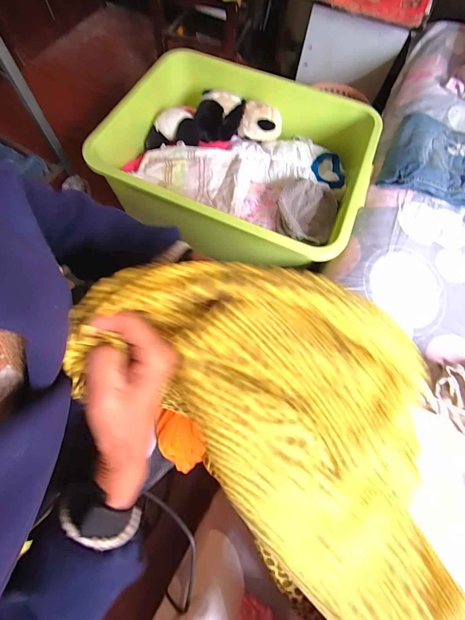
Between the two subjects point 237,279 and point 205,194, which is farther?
point 205,194

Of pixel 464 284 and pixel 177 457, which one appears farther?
pixel 464 284

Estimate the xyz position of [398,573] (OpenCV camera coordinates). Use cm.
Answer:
(14.4, 22.1, 33.1)

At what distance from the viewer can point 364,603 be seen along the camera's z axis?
0.310 meters

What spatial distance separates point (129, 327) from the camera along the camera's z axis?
24.2 centimetres

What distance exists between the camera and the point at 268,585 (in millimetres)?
471

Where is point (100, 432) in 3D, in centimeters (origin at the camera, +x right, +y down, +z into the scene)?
(-9.7, 8.4, 23.9)

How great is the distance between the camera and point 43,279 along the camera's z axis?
193 millimetres

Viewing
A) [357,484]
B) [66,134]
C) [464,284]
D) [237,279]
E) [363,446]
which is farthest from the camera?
[66,134]

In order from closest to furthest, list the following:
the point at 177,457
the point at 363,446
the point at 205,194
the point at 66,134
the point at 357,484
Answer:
the point at 363,446 < the point at 357,484 < the point at 177,457 < the point at 205,194 < the point at 66,134

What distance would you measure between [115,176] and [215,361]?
0.549 m

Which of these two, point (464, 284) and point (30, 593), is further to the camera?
point (464, 284)

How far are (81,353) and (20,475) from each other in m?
0.080

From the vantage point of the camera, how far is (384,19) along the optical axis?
0.776 metres

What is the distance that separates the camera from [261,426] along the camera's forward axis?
10.78 inches

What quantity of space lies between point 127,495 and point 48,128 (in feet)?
3.252

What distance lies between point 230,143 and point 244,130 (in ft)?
0.175

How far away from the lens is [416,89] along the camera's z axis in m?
0.746

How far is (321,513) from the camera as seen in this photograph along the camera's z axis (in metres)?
0.295

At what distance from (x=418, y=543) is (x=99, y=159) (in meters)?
0.837

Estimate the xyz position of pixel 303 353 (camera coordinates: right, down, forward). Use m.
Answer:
(0.057, 0.030, 0.272)

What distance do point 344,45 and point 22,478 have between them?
127.8cm

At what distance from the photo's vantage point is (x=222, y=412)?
0.881 feet
